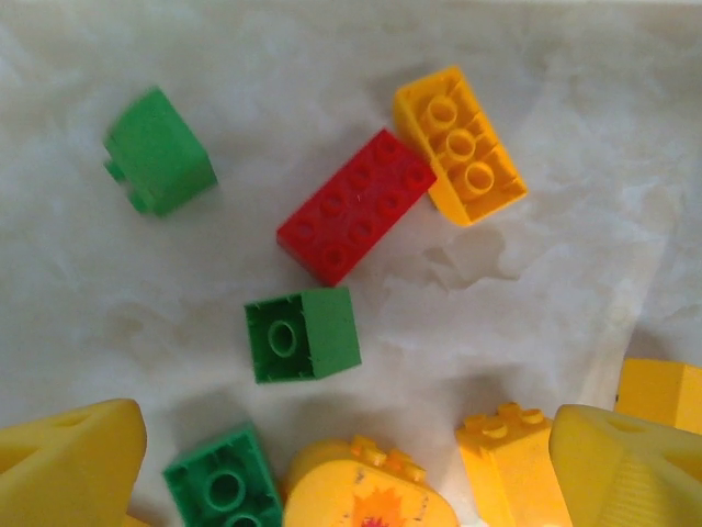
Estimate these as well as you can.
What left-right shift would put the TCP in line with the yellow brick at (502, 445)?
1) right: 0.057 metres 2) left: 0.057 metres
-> 1
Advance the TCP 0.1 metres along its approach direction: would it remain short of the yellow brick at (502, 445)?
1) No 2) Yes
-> 1
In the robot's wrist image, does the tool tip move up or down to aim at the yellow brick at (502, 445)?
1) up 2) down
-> 2
